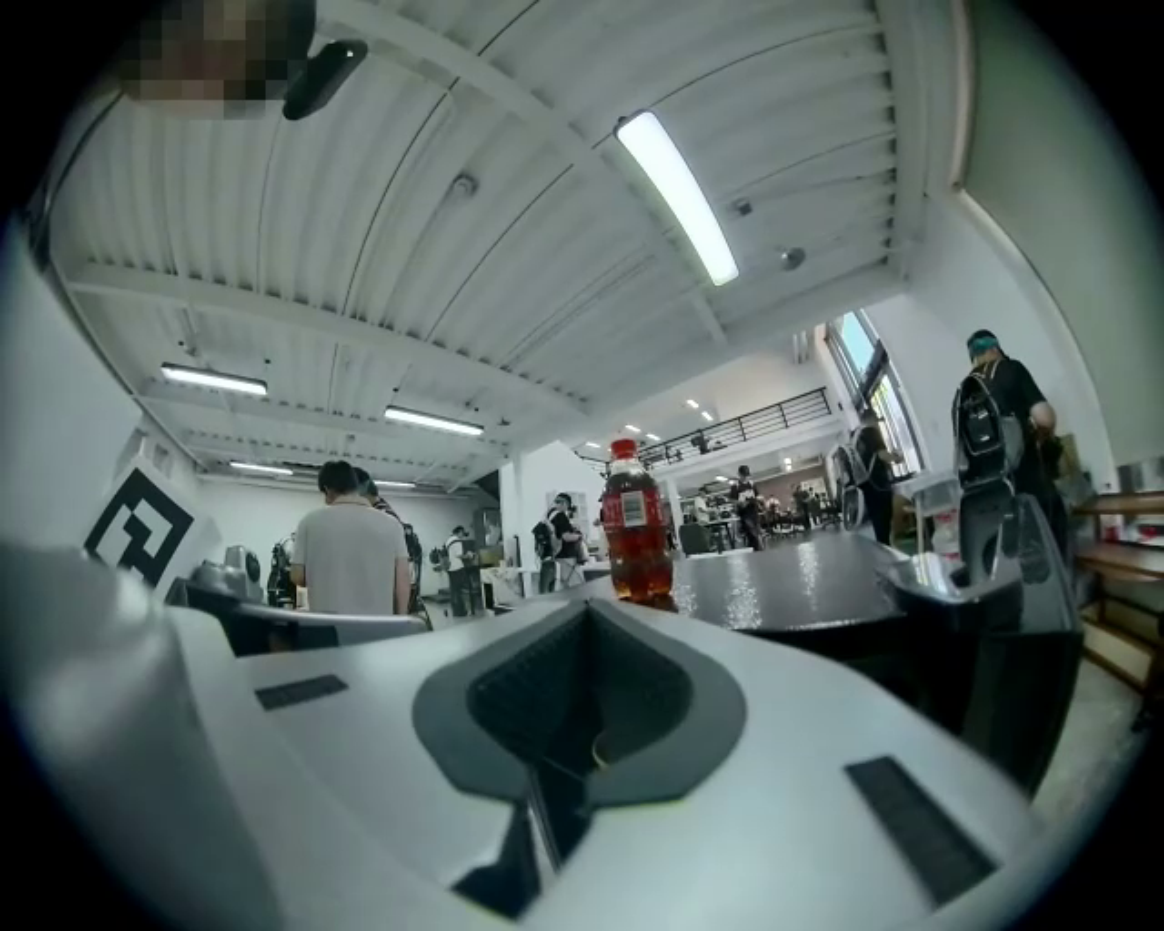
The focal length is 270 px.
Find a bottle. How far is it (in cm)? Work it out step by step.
Position in the image: (632, 506)
Endpoints: (604, 526), (663, 517)
Span in the image = sqrt((663 - 604)^2 + (526 - 517)^2) = 60 px
True span: about 5.8 cm
Distance = focal length * true span / span in the image = 270 * 5.8 / 60 = 26.1 cm
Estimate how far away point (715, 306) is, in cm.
211.9
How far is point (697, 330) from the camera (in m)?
2.40
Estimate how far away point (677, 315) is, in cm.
219.7
